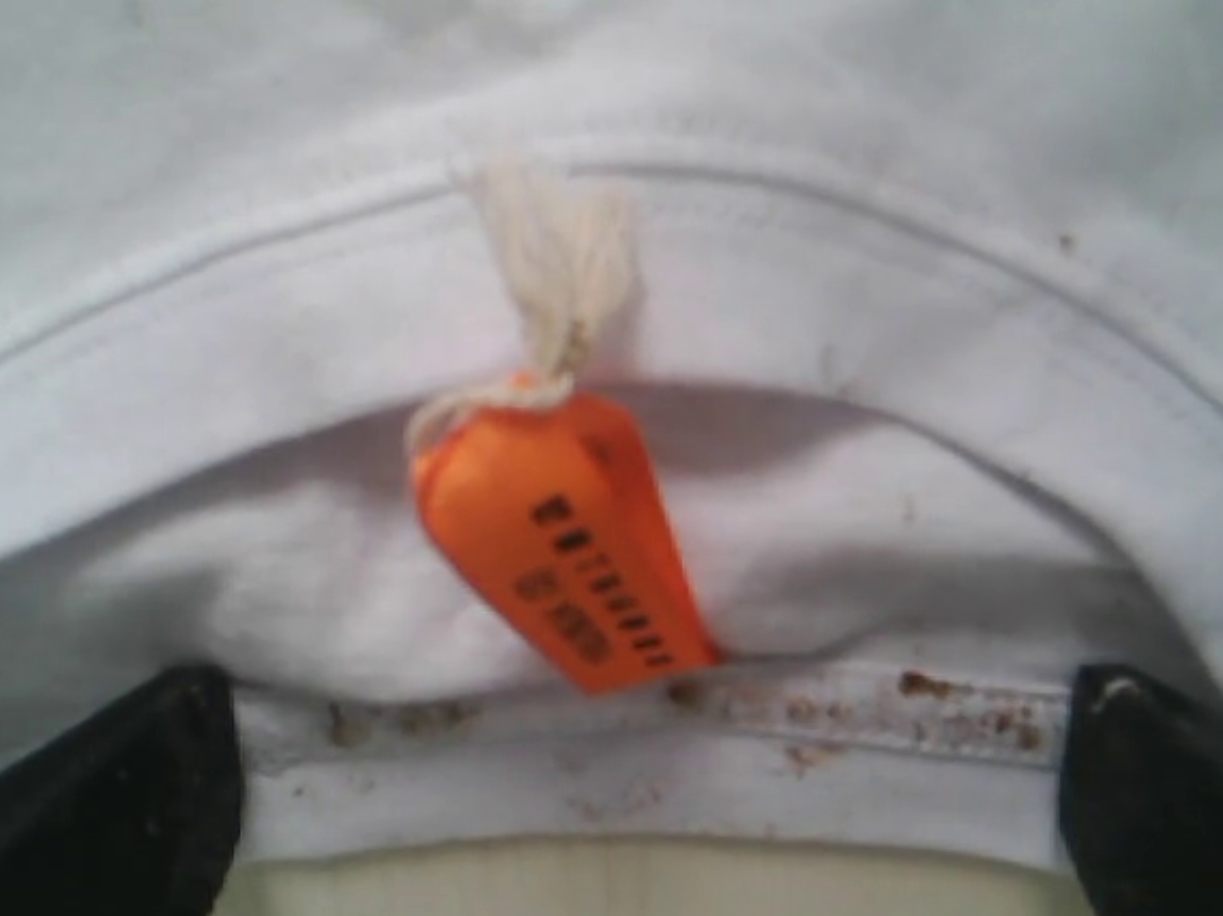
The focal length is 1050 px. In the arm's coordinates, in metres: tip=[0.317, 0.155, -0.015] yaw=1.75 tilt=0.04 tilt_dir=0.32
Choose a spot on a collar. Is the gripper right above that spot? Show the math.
Collar: pixel (670, 758)
Going straight down, the gripper lands at: (658, 727)
Error right in the picture ≈ 0.002 m
Error up in the picture ≈ -0.005 m
Picture right, in the arm's axes = (cos(yaw), sin(yaw)) = (cos(1.75), sin(1.75)) = (-0.178, 0.984)
Picture up, in the arm's axes = (-sin(yaw), cos(yaw)) = (-0.984, -0.178)
Move = error right × picture right + error up × picture up = 0.002 × (-0.178, 0.984) + (-0.005) × (-0.984, -0.178) = (0.005, 0.003) m
Target = tip + move = (0.317, 0.155) + (0.005, 0.003) = (0.322, 0.158) m
Length of the move = √(0.005² + 0.003²) = 0.006 m
Lined up (within 0.02 m)? 0.006 < 0.02, so yes
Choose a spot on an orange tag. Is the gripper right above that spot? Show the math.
Orange tag: pixel (552, 533)
Going straight down, the gripper lands at: (658, 727)
Error right in the picture ≈ -0.009 m
Error up in the picture ≈ 0.035 m
Picture right, in the arm's axes = (cos(yaw), sin(yaw)) = (cos(1.75), sin(1.75)) = (-0.178, 0.984)
Picture up, in the arm's axes = (-sin(yaw), cos(yaw)) = (-0.984, -0.178)
Move = error right × picture right + error up × picture up = -0.009 × (-0.178, 0.984) + 0.035 × (-0.984, -0.178) = (-0.033, -0.015) m
Target = tip + move = (0.317, 0.155) + (-0.033, -0.015) = (0.284, 0.140) m
Length of the move = √((-0.033)² + (-0.015)²) = 0.036 m
Lined up (within 0.02 m)? 0.036 ≥ 0.02, so no
